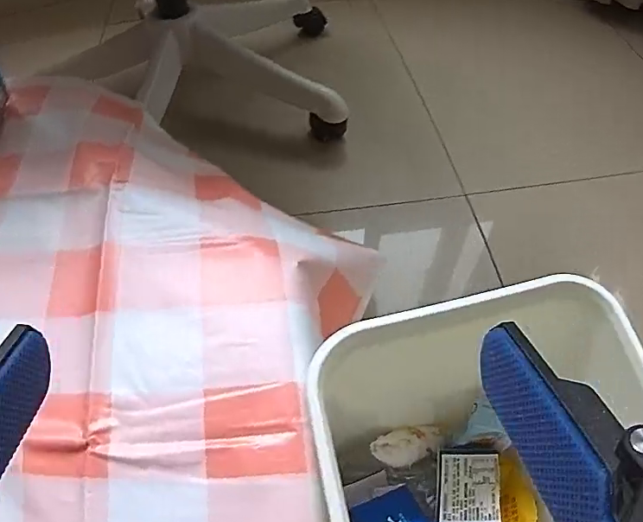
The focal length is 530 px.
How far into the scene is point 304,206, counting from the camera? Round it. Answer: approximately 73 cm
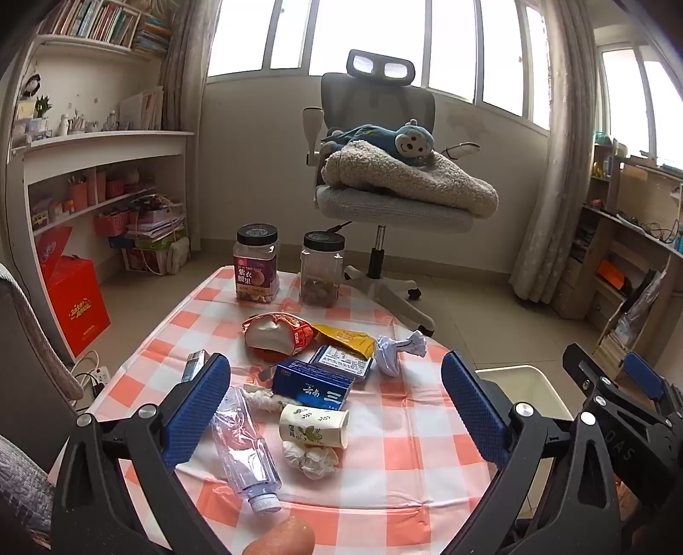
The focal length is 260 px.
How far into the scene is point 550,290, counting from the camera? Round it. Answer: approximately 121 cm
